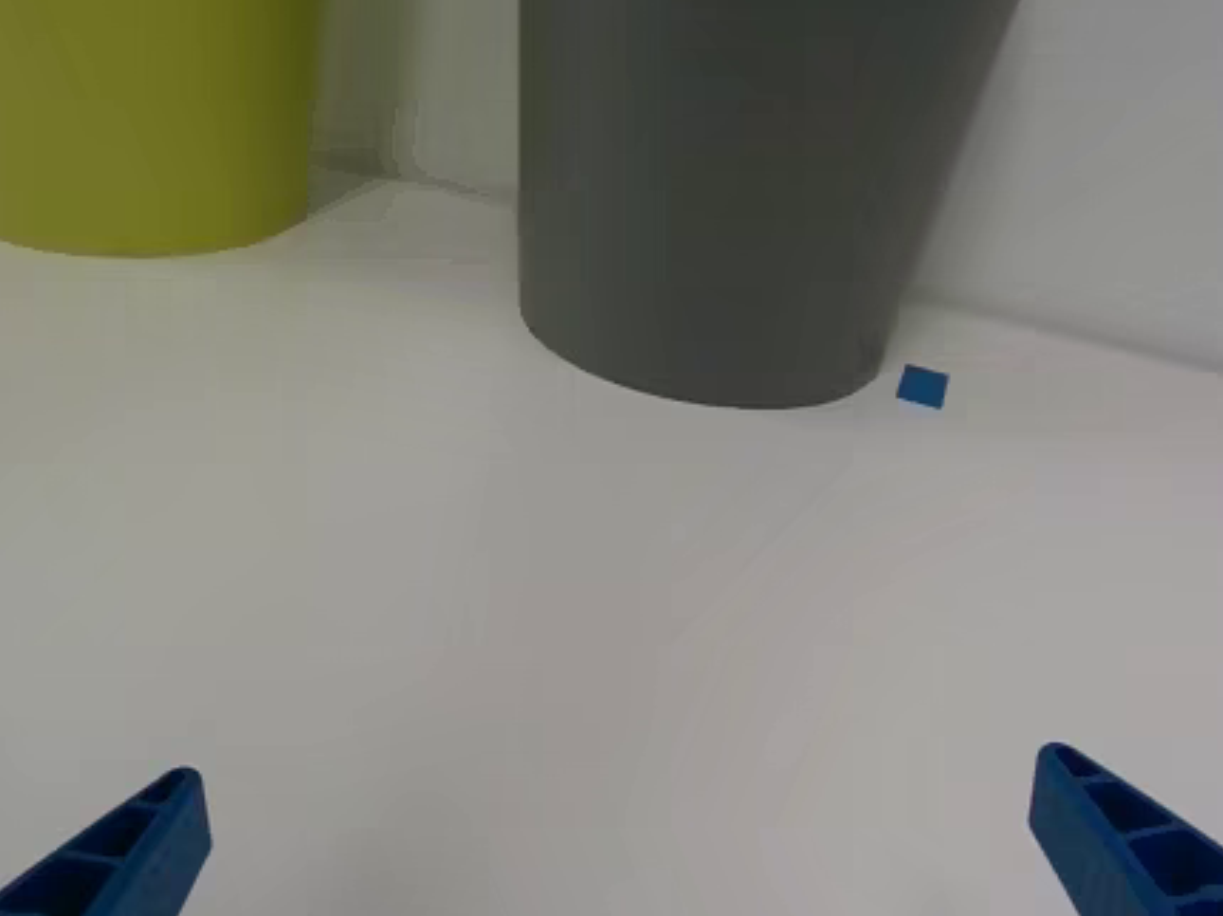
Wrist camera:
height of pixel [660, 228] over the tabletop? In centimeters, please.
about 6.5 centimetres
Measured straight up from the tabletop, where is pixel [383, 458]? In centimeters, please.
about 0.0 centimetres
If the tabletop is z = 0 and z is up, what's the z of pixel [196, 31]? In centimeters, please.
about 9.3 centimetres
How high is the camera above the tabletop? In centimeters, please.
about 18.3 centimetres
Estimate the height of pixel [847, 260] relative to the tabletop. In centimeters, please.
about 6.1 centimetres
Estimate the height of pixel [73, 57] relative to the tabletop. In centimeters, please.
about 8.1 centimetres
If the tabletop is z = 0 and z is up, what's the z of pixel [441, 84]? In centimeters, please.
about 5.4 centimetres
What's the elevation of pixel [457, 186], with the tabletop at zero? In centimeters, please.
about 0.0 centimetres
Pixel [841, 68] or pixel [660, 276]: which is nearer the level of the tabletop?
pixel [660, 276]
